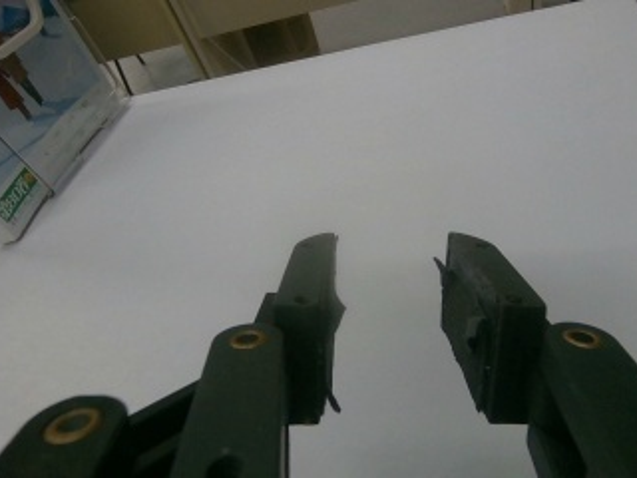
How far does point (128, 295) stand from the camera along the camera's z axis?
0.247 metres

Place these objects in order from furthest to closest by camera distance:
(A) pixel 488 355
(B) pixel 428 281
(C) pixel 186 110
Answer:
(C) pixel 186 110 > (B) pixel 428 281 > (A) pixel 488 355

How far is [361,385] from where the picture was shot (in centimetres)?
16.9

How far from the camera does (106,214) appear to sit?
312 mm

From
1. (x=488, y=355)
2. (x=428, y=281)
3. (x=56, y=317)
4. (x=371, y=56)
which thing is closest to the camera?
(x=488, y=355)

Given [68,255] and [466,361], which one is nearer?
[466,361]

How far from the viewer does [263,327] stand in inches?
2.94

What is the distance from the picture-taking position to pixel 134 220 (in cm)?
29.6

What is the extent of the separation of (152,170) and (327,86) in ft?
0.488

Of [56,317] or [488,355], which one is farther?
[56,317]

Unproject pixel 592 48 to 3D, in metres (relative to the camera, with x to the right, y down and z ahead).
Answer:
(0.179, -0.124, 0.268)

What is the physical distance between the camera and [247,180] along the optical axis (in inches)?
11.35

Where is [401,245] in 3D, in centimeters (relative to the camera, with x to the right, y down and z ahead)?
(4.1, 0.3, 21.0)

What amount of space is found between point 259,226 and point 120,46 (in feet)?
5.788

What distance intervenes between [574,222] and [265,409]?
18.0cm

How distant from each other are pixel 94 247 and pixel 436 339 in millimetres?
228

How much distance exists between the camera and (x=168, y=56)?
249.8 centimetres

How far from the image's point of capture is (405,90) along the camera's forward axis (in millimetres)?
304

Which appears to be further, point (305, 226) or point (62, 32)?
point (62, 32)

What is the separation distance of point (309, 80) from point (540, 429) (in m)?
0.336

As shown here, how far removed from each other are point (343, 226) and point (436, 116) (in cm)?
10.3

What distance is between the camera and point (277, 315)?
0.254 feet

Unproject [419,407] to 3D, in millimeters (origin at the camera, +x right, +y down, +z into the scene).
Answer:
(37, 62, 156)
